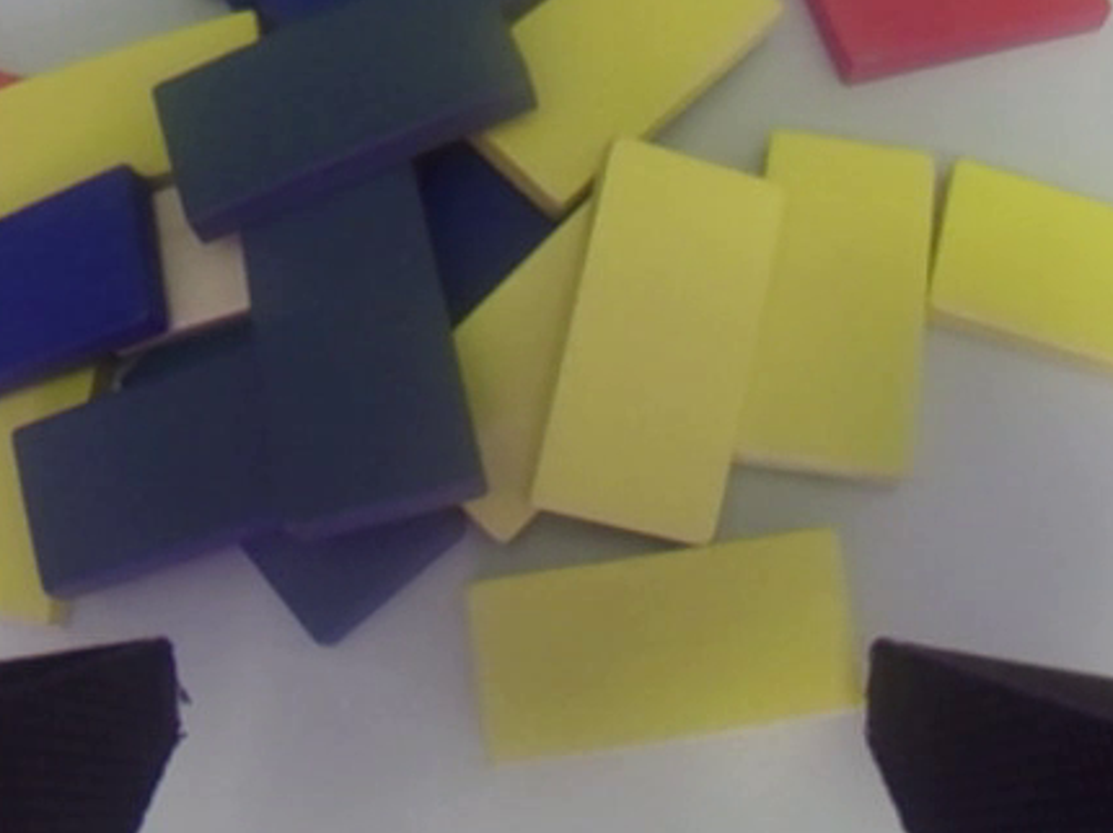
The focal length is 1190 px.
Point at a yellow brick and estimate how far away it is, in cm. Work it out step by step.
Position in the image: (692, 640)
Endpoints: (477, 675), (853, 616)
Apparent size = sqrt((853 - 477)^2 + (675 - 616)^2) = 381 px
True size: about 4.2 cm
Distance = focal length * true size / apparent size = 1190 * 4.2 / 381 = 13.1 cm
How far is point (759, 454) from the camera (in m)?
0.132
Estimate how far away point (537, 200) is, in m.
0.140
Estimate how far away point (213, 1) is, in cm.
16.2
